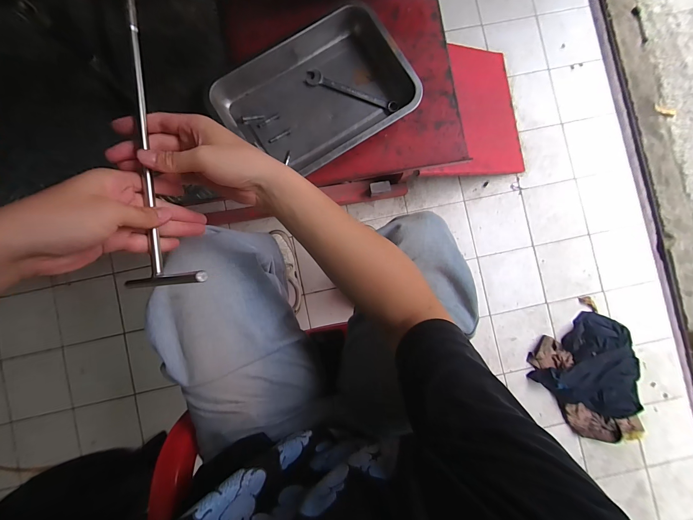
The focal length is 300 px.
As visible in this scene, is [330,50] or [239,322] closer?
[239,322]

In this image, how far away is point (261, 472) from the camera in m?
0.317

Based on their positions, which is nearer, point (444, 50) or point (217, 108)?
point (217, 108)

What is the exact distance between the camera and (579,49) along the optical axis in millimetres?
1098

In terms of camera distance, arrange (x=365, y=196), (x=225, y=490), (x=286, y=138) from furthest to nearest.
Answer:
1. (x=365, y=196)
2. (x=286, y=138)
3. (x=225, y=490)

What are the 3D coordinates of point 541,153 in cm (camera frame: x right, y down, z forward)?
(68.0, -37.2, 105.7)

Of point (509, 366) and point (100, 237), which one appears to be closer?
point (100, 237)

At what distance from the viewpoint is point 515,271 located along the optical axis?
104.6 centimetres

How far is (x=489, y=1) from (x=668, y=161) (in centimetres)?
92.1

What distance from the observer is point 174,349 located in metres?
0.444

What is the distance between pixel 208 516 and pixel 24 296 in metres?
1.210

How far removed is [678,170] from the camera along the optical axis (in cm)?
116.3

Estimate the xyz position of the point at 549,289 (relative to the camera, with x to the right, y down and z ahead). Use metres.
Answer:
(0.713, 0.105, 1.063)

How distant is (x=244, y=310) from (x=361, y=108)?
38.8 cm

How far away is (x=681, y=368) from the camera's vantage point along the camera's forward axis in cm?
107.7

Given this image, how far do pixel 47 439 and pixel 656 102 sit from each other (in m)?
2.525

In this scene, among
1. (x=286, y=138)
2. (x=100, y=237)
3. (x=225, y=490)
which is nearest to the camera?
(x=100, y=237)

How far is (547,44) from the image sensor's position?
111.6 centimetres

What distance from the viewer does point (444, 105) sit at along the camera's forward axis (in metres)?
0.531

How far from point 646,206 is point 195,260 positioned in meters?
1.495

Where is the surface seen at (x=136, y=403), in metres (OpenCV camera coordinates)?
(-0.697, 0.476, 1.003)

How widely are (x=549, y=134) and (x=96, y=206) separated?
1290mm

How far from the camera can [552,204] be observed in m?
1.055
